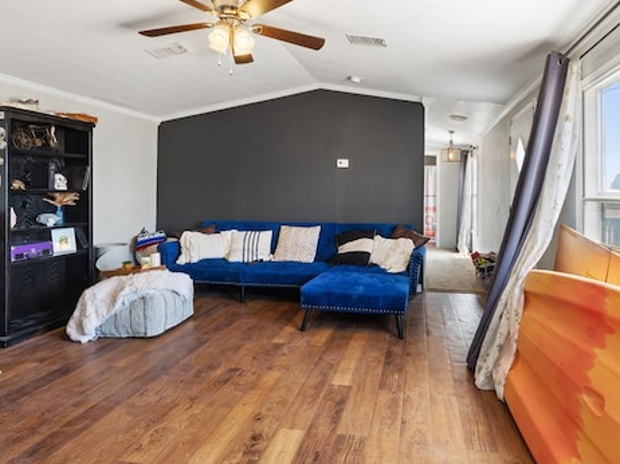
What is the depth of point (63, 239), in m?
3.741
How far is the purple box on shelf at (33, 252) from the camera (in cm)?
343.3
